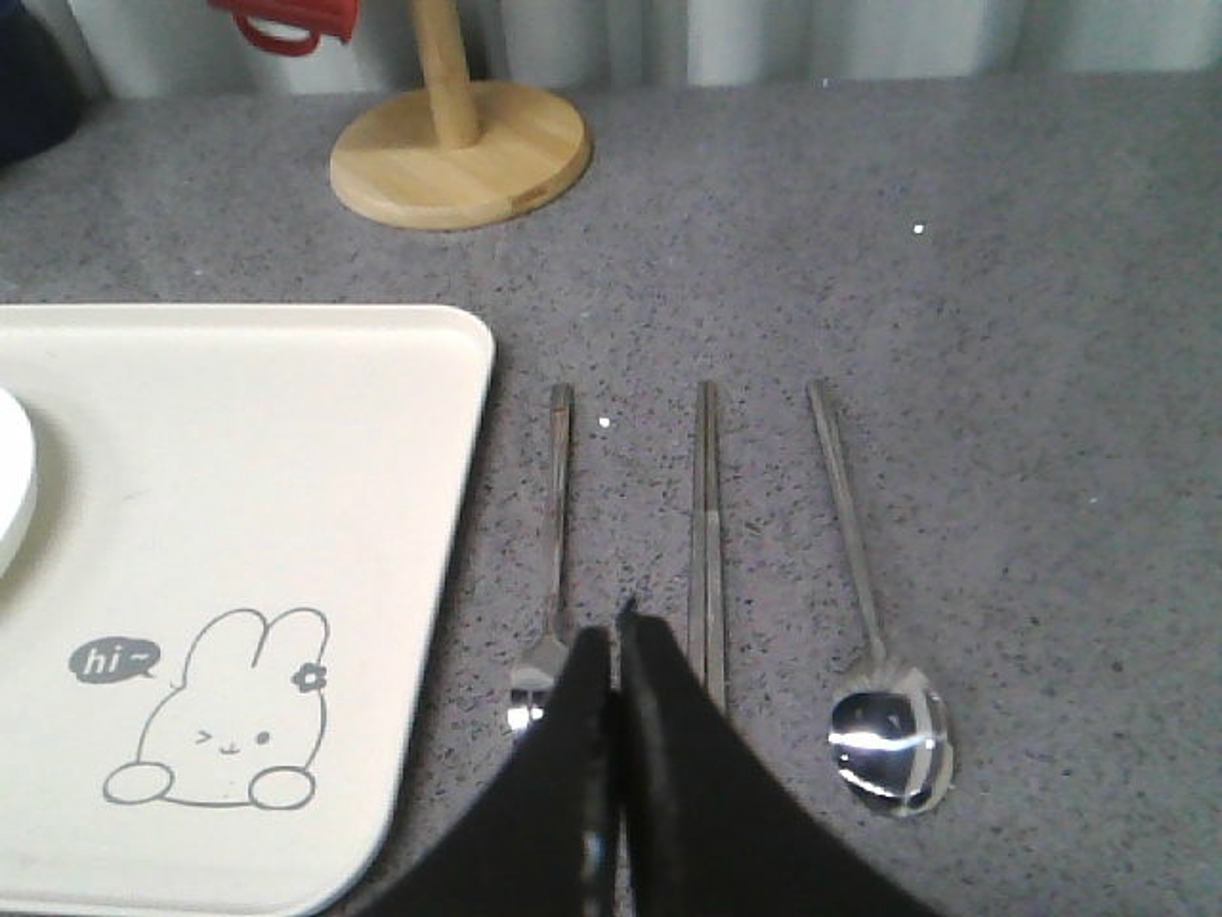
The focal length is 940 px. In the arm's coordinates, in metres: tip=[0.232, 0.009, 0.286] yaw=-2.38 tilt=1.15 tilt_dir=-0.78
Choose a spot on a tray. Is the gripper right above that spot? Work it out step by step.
Tray: at (222, 581)
Going straight down, the gripper lands: below the picture
Gap right in the picture ≈ -0.158 m
Gap up in the picture ≈ 0.150 m
Picture right, in the arm's axes = (cos(yaw), sin(yaw)) = (cos(-2.38), sin(-2.38)) = (-0.724, -0.690)
Picture up, in the arm's axes = (-sin(yaw), cos(yaw)) = (0.690, -0.724)
Move = gap right × picture right + gap up × picture up = -0.158 × (-0.724, -0.690) + 0.150 × (0.690, -0.724) = (0.218, 0.000) m
Target = tip + move = (0.232, 0.009) + (0.218, 0.000) = (0.450, 0.009) m
Distance to move = √(0.218² + 0.000²) = 0.218 m
Lined up (within 0.02 m)? 0.218 ≥ 0.02, so no
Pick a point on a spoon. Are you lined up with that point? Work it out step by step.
Spoon: at (888, 734)
Going straight down, the gripper lands: below the picture
Gap right in the picture ≈ 0.071 m
Gap up in the picture ≈ 0.083 m
Picture right, in the arm's axes = (cos(yaw), sin(yaw)) = (cos(-2.38), sin(-2.38)) = (-0.724, -0.690)
Picture up, in the arm's axes = (-sin(yaw), cos(yaw)) = (0.690, -0.724)
Move = gap right × picture right + gap up × picture up = 0.071 × (-0.724, -0.690) + 0.083 × (0.690, -0.724) = (0.006, -0.109) m
Target = tip + move = (0.232, 0.009) + (0.006, -0.109) = (0.238, -0.100) m
Distance to move = √(0.006² + (-0.109)²) = 0.109 m
Lined up (within 0.02 m)? 0.109 ≥ 0.02, so no
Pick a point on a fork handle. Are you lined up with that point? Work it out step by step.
Fork handle: at (562, 392)
Going straight down, the gripper lands: below the picture
Gap right in the picture ≈ -0.035 m
Gap up in the picture ≈ 0.241 m
Picture right, in the arm's axes = (cos(yaw), sin(yaw)) = (cos(-2.38), sin(-2.38)) = (-0.724, -0.690)
Picture up, in the arm's axes = (-sin(yaw), cos(yaw)) = (0.690, -0.724)
Move = gap right × picture right + gap up × picture up = -0.035 × (-0.724, -0.690) + 0.241 × (0.690, -0.724) = (0.192, -0.150) m
Target = tip + move = (0.232, 0.009) + (0.192, -0.150) = (0.424, -0.141) m
Distance to move = √(0.192² + (-0.150)²) = 0.244 m
Lined up (within 0.02 m)? 0.244 ≥ 0.02, so no
